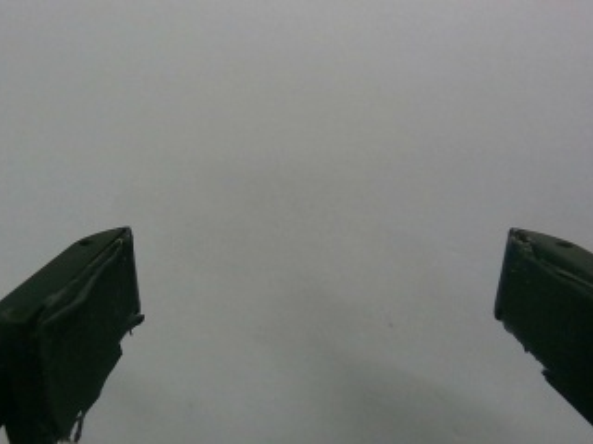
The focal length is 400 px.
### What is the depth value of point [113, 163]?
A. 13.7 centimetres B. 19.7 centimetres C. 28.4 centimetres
B. 19.7 centimetres

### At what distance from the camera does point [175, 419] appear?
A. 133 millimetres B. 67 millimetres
A. 133 millimetres

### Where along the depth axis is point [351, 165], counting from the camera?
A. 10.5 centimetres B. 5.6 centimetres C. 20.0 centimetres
C. 20.0 centimetres

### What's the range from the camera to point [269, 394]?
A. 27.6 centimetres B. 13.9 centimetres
B. 13.9 centimetres

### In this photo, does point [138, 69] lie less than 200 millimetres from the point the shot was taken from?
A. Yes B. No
B. No

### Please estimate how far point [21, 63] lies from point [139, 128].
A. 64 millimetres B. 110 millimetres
B. 110 millimetres

